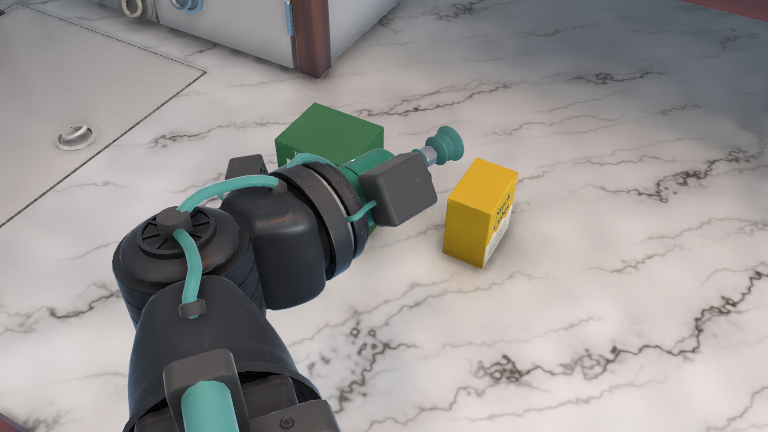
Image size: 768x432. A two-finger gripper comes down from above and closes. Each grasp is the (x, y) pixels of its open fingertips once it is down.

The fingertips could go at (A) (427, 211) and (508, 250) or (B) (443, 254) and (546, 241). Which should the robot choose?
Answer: A

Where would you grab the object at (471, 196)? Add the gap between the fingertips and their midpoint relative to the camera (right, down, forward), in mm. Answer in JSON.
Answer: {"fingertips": [[434, 194], [527, 228]], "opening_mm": 88, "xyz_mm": [84, -4, 605]}

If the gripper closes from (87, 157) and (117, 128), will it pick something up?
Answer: No

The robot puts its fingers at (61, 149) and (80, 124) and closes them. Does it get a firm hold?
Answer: Yes

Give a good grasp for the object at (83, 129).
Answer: [[59, 151], [87, 122]]

